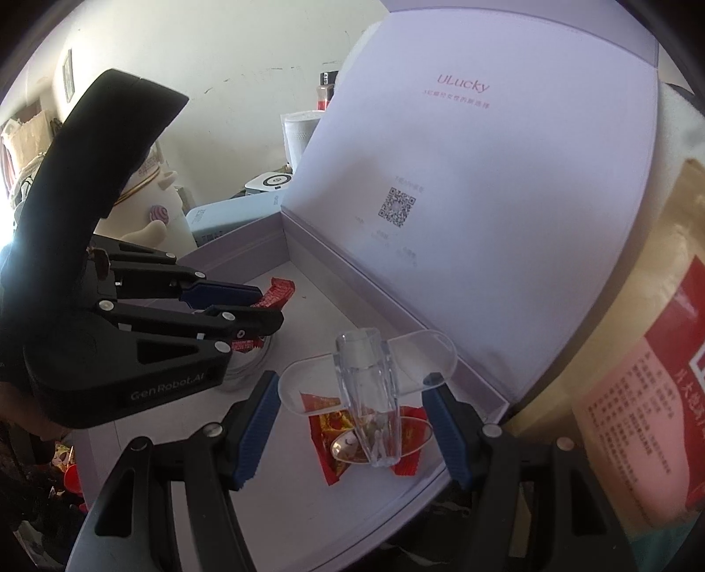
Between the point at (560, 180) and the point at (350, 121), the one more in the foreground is the point at (560, 180).
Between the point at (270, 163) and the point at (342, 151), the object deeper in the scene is the point at (270, 163).
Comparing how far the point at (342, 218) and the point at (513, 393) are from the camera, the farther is the point at (342, 218).
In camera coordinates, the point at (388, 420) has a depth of 10.1 cm.
